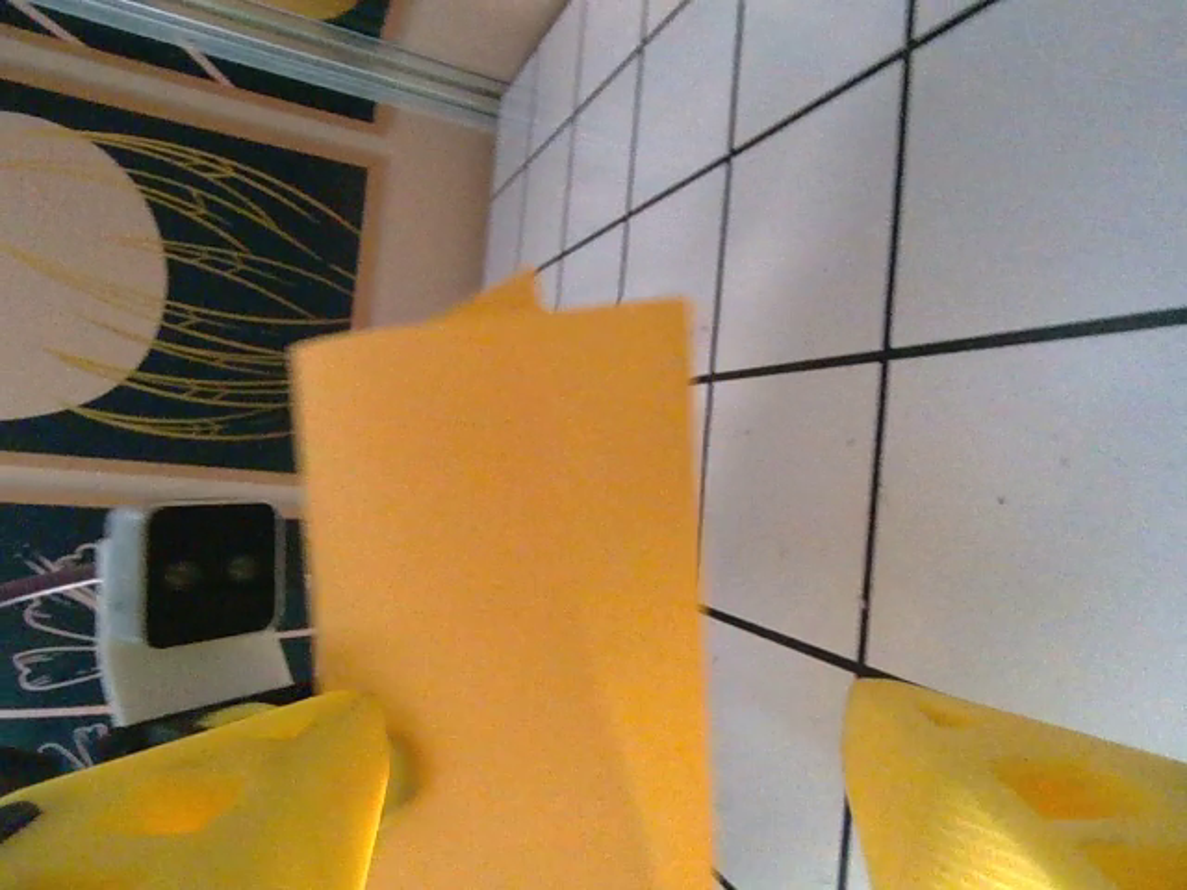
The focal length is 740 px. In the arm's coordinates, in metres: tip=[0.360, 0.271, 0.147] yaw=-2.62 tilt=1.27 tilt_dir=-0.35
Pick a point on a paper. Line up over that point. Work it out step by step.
Paper: at (497, 575)
Where the gripper would land: right of the picture
Offset right in the picture: about -0.064 m
Offset up in the picture: about 0.031 m
Picture right, in the arm's axes = (cos(yaw), sin(yaw)) = (cos(-2.62), sin(-2.62)) = (-0.867, -0.498)
Picture up, in the arm's axes = (-sin(yaw), cos(yaw)) = (0.498, -0.867)
Move = offset right * picture right + offset up * picture up = -0.064 * (-0.867, -0.498) + 0.031 * (0.498, -0.867) = (0.071, 0.005) m
Target = tip + move = (0.360, 0.271) + (0.071, 0.005) = (0.431, 0.276) m
Length of the move = sqrt(0.071^2 + 0.005^2) = 0.071 m
Lined up to begin with (within 0.02 m)? 0.071 >= 0.02, so no
